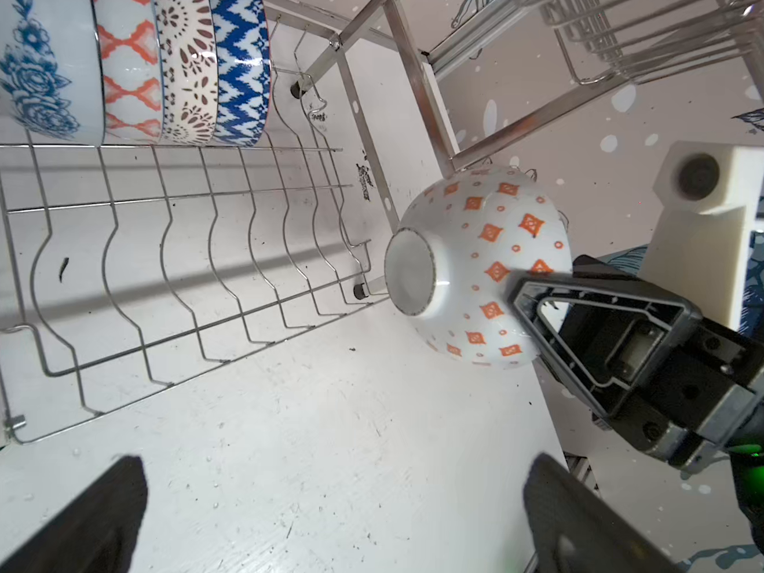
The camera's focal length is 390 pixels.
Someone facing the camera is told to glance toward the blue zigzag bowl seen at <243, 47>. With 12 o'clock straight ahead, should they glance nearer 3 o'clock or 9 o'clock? 3 o'clock
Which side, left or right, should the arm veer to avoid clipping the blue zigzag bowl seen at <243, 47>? right
